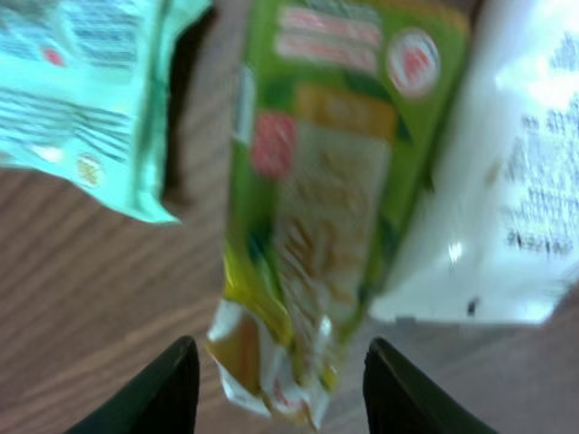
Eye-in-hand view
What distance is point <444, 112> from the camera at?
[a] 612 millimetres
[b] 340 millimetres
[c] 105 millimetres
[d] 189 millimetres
c

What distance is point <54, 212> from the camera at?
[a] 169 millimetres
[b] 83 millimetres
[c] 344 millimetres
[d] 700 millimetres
a

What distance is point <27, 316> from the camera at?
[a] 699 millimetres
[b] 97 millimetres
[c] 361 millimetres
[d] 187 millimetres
d

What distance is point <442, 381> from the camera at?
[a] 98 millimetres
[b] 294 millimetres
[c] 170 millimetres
c

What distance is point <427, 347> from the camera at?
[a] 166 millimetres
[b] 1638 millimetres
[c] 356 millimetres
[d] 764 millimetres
a

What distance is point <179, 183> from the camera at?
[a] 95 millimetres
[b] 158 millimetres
b

